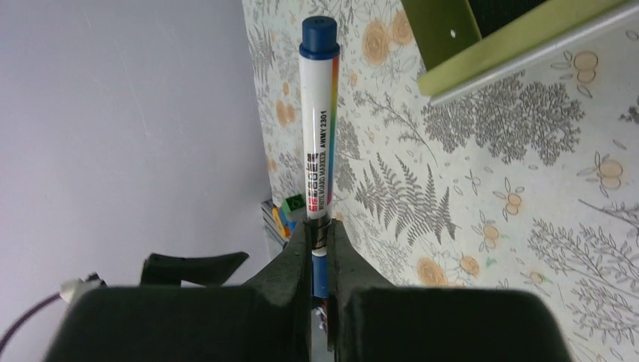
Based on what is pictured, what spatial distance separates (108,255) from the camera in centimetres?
69.9

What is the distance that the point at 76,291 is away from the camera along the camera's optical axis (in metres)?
0.324

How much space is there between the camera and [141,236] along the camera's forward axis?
0.719 metres

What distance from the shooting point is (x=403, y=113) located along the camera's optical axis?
0.996ft

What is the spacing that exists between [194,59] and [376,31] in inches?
18.66

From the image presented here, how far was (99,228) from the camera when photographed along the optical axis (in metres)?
0.672

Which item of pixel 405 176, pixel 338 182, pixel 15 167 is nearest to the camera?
pixel 405 176

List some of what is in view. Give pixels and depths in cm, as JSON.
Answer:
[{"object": "blue-capped marker", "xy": [319, 114], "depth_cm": 9.4}]

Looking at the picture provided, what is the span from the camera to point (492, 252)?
0.852ft

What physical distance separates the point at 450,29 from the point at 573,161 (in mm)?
107

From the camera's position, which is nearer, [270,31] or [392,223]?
[392,223]

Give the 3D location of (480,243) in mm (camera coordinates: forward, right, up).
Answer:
(267, 130, -48)

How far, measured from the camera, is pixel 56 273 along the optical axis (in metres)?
0.661

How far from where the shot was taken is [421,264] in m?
0.342

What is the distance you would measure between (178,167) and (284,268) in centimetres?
69.5

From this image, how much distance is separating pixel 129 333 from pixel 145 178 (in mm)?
743

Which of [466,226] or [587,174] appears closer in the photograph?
[587,174]

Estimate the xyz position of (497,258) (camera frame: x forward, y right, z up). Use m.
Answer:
(0.256, 0.139, -0.058)
